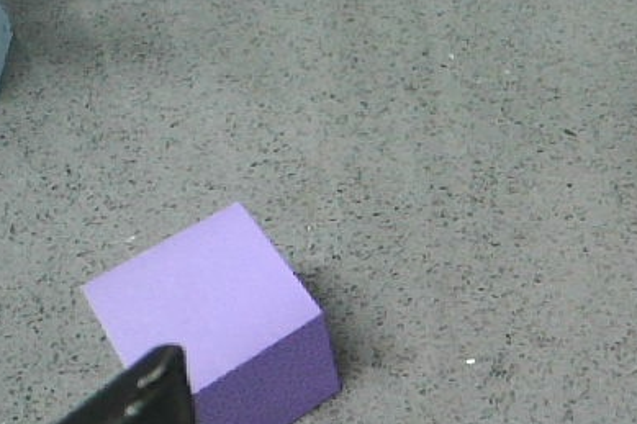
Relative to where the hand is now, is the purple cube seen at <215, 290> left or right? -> left
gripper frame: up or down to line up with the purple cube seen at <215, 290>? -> down
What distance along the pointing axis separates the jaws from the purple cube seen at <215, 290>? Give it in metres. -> 0.146
